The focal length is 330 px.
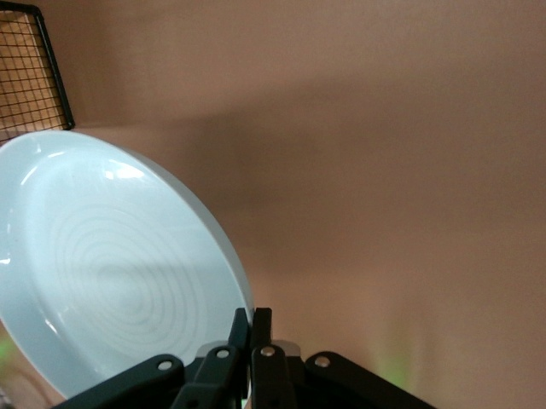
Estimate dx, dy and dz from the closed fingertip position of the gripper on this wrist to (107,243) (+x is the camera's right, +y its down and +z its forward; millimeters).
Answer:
(-84, -38, 23)

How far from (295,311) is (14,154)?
1.557 ft

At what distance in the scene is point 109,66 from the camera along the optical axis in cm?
43.8

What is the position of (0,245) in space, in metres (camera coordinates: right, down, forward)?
(-0.169, 0.025, 0.202)

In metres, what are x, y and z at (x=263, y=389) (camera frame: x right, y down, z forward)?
(-0.003, 0.051, 0.090)

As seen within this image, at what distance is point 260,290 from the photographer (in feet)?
1.817

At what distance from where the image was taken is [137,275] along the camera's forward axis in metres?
0.189

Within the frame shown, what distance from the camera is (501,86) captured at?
13.94 inches

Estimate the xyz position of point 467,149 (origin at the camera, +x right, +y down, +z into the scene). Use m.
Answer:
(0.229, -0.067, 0.388)

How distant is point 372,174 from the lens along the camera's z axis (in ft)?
1.398

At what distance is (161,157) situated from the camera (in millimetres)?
482

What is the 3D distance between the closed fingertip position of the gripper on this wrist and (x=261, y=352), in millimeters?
48

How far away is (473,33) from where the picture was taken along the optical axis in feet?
1.113

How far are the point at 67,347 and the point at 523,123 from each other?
0.480 metres

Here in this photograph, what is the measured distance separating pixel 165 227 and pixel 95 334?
11.5 centimetres

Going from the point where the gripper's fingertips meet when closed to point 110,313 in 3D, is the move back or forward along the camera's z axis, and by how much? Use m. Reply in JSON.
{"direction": "forward", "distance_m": 0.048}

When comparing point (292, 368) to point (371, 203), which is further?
point (371, 203)

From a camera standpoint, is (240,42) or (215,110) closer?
(240,42)

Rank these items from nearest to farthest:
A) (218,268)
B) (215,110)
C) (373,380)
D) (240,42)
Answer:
(373,380), (218,268), (240,42), (215,110)

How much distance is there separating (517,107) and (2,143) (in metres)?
0.598

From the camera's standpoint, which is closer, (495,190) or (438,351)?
(495,190)

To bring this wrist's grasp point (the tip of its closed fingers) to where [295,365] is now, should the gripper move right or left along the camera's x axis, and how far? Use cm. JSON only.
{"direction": "right", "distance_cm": 1.8}

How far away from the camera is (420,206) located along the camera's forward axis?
431 mm

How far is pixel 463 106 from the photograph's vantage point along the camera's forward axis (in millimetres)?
370

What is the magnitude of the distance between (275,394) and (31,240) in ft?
0.632

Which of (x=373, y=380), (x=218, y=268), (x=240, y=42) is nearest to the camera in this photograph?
(x=373, y=380)

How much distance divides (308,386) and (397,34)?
368 mm
